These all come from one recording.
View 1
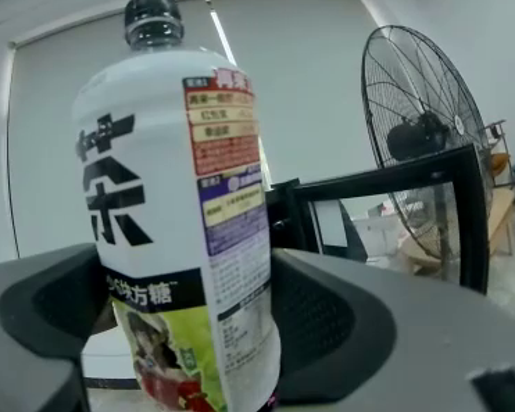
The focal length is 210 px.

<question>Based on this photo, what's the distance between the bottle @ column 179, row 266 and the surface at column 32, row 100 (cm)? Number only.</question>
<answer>185.9</answer>
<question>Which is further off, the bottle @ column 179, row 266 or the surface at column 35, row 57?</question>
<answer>surface at column 35, row 57</answer>
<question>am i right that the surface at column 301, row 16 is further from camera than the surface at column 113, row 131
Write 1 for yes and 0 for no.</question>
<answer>1</answer>
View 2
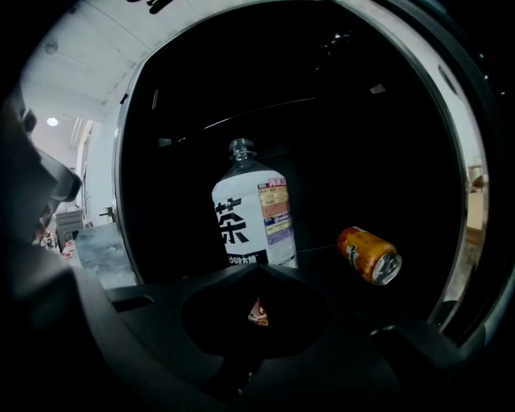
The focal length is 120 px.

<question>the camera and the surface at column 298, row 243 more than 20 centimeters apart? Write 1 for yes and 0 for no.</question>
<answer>1</answer>
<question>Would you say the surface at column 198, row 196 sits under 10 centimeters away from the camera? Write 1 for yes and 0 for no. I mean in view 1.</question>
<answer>1</answer>
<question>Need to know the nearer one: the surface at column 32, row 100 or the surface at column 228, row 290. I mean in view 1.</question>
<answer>surface at column 228, row 290</answer>
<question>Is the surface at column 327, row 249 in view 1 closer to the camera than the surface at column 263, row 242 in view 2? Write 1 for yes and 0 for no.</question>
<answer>0</answer>
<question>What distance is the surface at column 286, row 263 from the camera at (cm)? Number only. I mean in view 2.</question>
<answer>12.9</answer>
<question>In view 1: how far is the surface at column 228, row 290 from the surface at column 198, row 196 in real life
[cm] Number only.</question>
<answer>3.5</answer>
